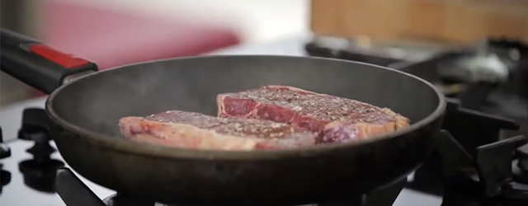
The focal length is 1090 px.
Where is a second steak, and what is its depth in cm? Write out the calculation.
Location: (313, 112)
Endpoints: (217, 97), (408, 125)
Size in pixels = √((408 - 217)² + (125 - 97)²) = 193 px
Physical size ≈ 15.0 cm
Depth = focal length · physical size / size in pixels = 1090 · 15.0 / 193 = 84.7 cm
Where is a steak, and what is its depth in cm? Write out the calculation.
Location: (213, 132)
Endpoints: (119, 125), (317, 137)
Size in pixels = √((317 - 119)² + (137 - 125)²) = 198 px
Physical size ≈ 14.5 cm
Depth = focal length · physical size / size in pixels = 1090 · 14.5 / 198 = 79.8 cm
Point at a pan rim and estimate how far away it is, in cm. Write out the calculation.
Location: (233, 153)
Endpoints: (52, 120), (441, 114)
Size in pixels = √((441 - 52)² + (120 - 114)²) = 389 px
Physical size ≈ 24.6 cm
Depth = focal length · physical size / size in pixels = 1090 · 24.6 / 389 = 68.9 cm
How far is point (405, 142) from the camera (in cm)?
72.0
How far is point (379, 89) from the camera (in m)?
0.919
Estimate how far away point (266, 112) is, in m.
0.853
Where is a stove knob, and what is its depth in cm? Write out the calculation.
Location: (35, 125)
Endpoints: (34, 140), (35, 108)
Size in pixels = √((35 - 34)² + (140 - 108)²) = 32 px
Physical size ≈ 2.8 cm
Depth = focal length · physical size / size in pixels = 1090 · 2.8 / 32 = 95.4 cm
